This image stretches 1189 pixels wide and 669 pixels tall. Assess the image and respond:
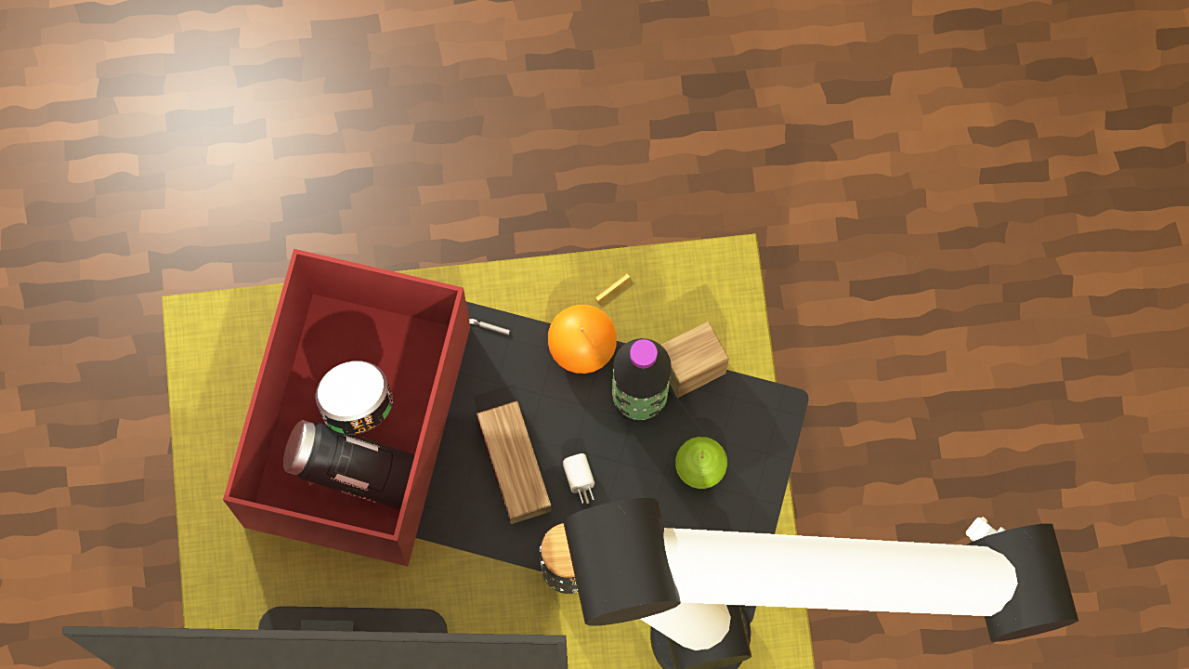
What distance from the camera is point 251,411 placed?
8.812 feet

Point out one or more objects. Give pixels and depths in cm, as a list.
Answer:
- charger (579, 475): 280.4 cm
- bottle (641, 380): 270.1 cm

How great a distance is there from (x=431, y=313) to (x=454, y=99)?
0.965m

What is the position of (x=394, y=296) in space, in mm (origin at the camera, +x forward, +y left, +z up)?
(2817, 235, 44)

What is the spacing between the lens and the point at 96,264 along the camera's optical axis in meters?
3.681

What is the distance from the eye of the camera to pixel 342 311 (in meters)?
2.890

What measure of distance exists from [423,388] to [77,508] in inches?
36.82

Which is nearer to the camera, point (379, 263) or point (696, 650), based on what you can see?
point (696, 650)

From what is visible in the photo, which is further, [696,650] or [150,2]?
[150,2]

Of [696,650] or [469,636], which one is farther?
[696,650]

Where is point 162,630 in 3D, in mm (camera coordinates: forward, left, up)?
(2398, 433, -296)

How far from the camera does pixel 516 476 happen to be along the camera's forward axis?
2.803 metres

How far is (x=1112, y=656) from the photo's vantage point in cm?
353.0

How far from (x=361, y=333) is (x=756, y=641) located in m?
0.598

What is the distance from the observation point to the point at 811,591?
2.207 m

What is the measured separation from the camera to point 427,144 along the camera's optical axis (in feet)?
12.248

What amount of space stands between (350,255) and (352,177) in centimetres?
12.5

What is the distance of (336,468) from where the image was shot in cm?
274.0
